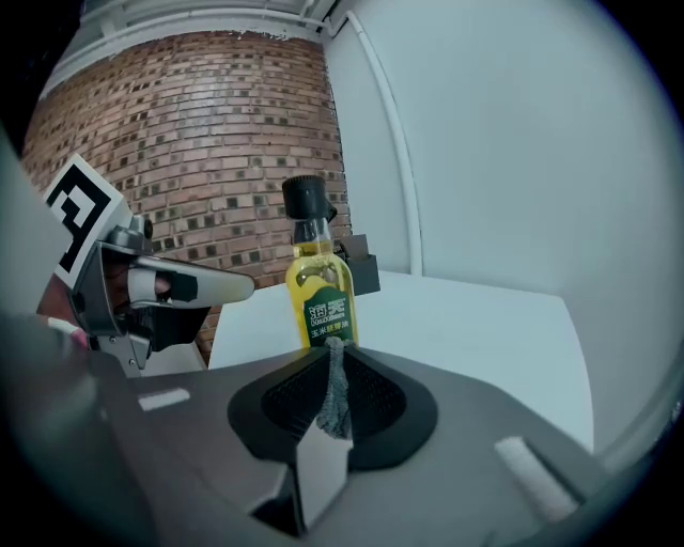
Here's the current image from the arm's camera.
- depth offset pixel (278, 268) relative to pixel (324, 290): 23.1 inches
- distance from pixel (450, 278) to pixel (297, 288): 20.1 inches
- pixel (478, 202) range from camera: 13.2 inches
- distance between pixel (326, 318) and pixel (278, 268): 25.3 inches
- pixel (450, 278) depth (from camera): 17.7 inches
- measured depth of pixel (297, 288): 4.1 inches
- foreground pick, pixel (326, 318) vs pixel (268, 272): pixel (326, 318)
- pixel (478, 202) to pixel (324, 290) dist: 18.9 inches
